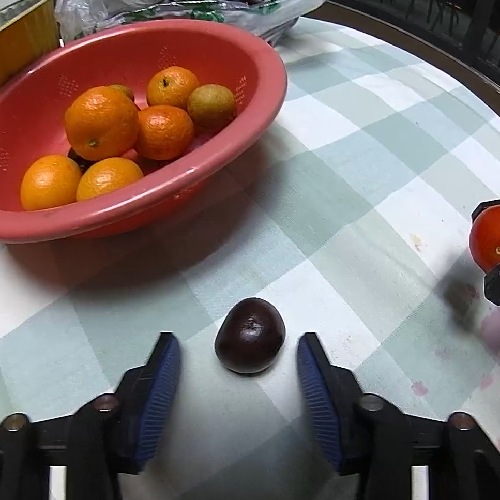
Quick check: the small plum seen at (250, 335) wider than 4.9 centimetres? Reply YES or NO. NO.
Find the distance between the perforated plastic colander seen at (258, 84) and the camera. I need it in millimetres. 135 millimetres.
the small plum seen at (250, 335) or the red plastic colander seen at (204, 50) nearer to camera The small plum.
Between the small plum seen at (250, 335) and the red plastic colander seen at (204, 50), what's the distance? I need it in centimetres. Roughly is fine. 19 centimetres.
